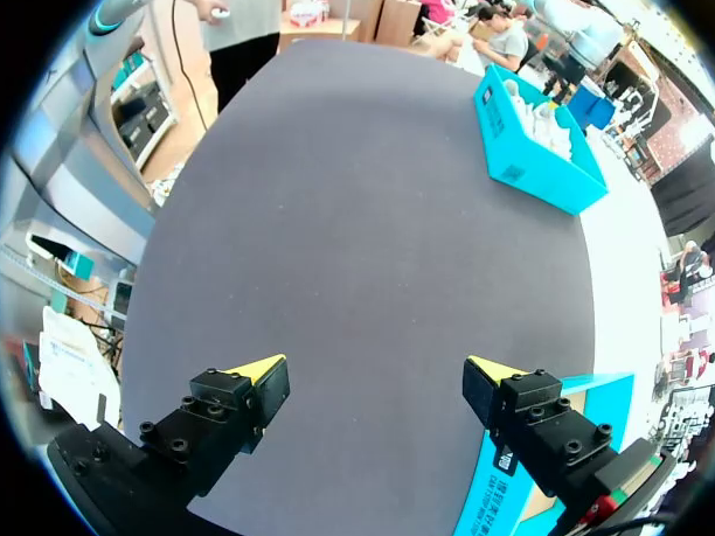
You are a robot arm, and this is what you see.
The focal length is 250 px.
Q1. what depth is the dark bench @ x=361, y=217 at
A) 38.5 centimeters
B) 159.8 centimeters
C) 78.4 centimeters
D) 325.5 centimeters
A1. A

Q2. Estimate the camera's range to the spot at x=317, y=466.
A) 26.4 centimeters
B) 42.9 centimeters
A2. A

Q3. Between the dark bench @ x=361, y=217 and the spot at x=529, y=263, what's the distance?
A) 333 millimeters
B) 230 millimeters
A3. A

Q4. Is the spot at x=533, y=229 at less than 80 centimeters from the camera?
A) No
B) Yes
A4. B

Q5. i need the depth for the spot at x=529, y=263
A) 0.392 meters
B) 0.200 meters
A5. A

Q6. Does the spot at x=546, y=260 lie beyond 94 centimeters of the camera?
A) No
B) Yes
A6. A

